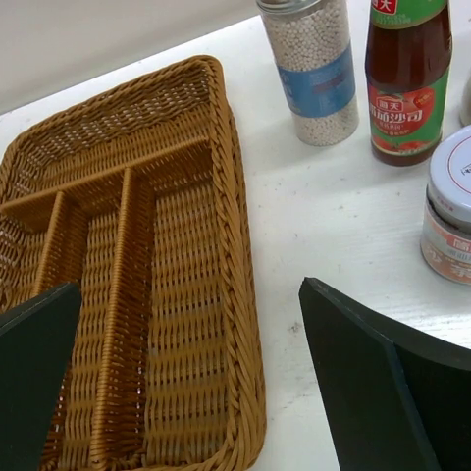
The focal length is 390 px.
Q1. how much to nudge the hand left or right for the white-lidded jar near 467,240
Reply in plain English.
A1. Something like 153 millimetres to the right.

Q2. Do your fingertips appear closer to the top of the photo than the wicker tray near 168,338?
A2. Yes.

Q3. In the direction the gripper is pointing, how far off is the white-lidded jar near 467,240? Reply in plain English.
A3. 53 millimetres ahead.

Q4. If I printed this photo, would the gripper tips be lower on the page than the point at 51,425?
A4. No.

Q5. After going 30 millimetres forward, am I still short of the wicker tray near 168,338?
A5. yes

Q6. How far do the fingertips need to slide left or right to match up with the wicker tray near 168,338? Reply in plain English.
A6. That's 23 millimetres to the left.

